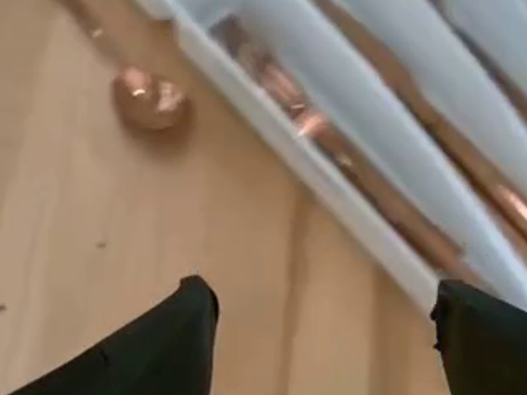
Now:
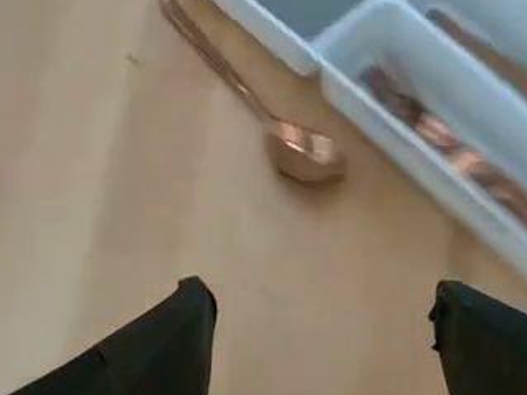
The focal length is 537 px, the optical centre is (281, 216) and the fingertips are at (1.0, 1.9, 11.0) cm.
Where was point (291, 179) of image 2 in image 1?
[135, 127]
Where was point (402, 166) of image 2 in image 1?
[249, 123]
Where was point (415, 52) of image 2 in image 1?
[273, 10]
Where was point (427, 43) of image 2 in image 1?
[286, 4]
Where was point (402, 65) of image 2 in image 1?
[257, 20]
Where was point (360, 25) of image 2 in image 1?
out of view
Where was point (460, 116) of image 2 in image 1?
[312, 80]
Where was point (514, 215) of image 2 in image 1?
[355, 182]
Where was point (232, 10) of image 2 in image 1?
out of view
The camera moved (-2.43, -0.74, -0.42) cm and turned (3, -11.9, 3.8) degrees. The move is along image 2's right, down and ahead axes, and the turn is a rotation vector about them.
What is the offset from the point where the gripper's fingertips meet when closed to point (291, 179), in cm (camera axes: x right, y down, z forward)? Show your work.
Match in image 1: (135, 127)
Lens distortion: small
With the camera's turn undone = (135, 127) rotated by (-3, 11.9, -3.8) degrees = (246, 164)
Shift in x = 246 - 291 = -45 px
Pixels from centre = 246 - 281 = -35 px
Depth = (focal length * move right - pixels from centre * move ahead) / shift = (537 * (-2.43) - (-35) * (-0.42)) / (-45) = (-1304.91 - 14.7) / (-45) = -1319.61 / (-45) = 29.3 cm
Right of the camera = (x - centre x) * depth / focal length = (291 - 281) * 29.3 / 537 = 0.5 cm
Down from the camera = (y - centre y) * depth / focal length = (179 - 216) * 29.3 / 537 = -2.0 cm
Offset = (right, down, depth) - fingertips = (0.5, -2.0, 29.3) - (1.0, 1.9, 11.0) = (-0.5, -3.9, 18.3) cm
Is that point where the fingertips would close? no
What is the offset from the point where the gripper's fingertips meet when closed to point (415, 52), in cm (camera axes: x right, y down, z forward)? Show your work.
Match in image 1: (273, 10)
Lens distortion: small
With the camera's turn undone = (273, 10) rotated by (-3, 11.9, -3.8) degrees = (372, 36)
Shift in x = 372 - 415 = -43 px
Pixels from centre = 372 - 281 = 91 px
Depth = (focal length * move right - pixels from centre * move ahead) / shift = (537 * (-2.43) - 91 * (-0.42)) / (-43) = (-1304.91 - (-38.22)) / (-43) = -1266.69 / (-43) = 29.5 cm
Right of the camera = (x - centre x) * depth / focal length = (415 - 281) * 29.5 / 537 = 7.4 cm
Down from the camera = (y - centre y) * depth / focal length = (52 - 216) * 29.5 / 537 = -9.0 cm
Offset = (right, down, depth) - fingertips = (7.4, -9.0, 29.5) - (1.0, 1.9, 11.0) = (6.4, -10.9, 18.5) cm
Is that point where the fingertips would close? no
